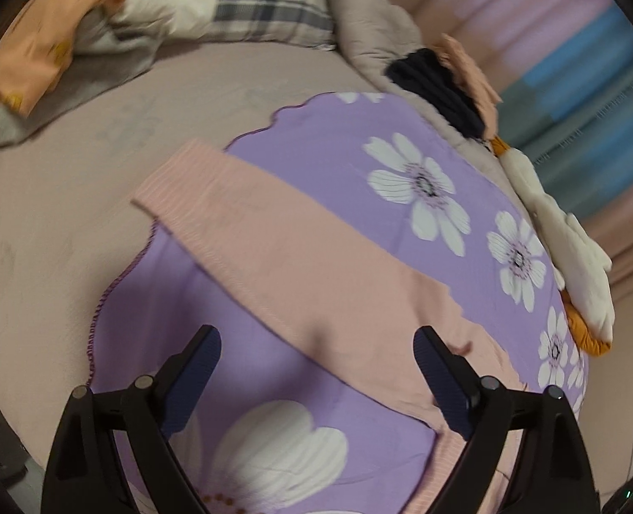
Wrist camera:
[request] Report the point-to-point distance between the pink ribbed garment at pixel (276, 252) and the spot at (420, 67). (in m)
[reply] 0.560
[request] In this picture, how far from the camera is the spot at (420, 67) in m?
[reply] 0.439
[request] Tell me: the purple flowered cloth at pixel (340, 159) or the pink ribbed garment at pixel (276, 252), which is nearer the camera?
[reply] pink ribbed garment
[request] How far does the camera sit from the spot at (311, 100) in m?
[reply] 0.331
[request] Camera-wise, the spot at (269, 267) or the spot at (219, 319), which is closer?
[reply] spot at (219, 319)
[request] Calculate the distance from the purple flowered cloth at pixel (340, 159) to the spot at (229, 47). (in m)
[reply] 0.286
